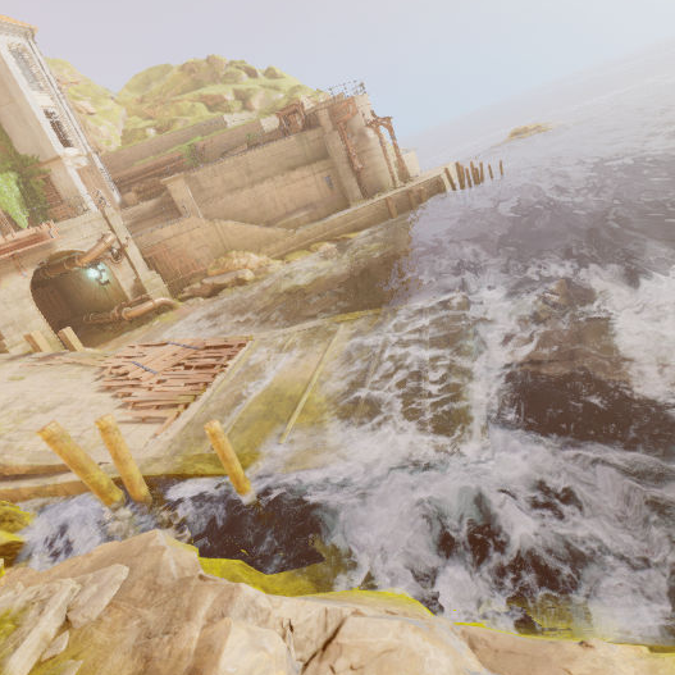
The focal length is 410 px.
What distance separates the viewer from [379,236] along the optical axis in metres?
27.8

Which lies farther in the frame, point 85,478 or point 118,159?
point 118,159

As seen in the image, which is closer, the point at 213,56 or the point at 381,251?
the point at 381,251

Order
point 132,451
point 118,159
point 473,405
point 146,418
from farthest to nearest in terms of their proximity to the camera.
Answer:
point 118,159 > point 146,418 > point 132,451 > point 473,405

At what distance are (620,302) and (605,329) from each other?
52.9 inches

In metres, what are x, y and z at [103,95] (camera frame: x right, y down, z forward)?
(-23.24, -24.12, 39.67)

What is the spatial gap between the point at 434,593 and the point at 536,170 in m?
32.4

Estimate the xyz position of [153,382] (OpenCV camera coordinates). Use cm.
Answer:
(-577, 136, 1312)

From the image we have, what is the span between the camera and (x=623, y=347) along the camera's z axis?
8300mm

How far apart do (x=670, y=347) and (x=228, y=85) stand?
46.2m

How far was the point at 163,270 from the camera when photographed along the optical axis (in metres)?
24.5

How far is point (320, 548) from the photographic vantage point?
24.4ft

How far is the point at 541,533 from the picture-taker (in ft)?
20.4

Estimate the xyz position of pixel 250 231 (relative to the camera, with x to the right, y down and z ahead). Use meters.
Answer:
(-5.49, -6.79, 25.65)

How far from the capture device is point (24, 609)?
511 centimetres

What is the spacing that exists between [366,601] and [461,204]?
2865 cm

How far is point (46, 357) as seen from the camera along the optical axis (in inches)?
670

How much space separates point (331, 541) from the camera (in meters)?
7.48

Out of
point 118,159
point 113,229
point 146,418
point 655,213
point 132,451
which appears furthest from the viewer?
point 118,159

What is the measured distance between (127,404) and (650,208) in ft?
66.6

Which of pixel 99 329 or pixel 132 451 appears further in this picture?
pixel 99 329

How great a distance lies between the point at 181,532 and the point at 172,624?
16.5ft

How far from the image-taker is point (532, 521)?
21.0 ft
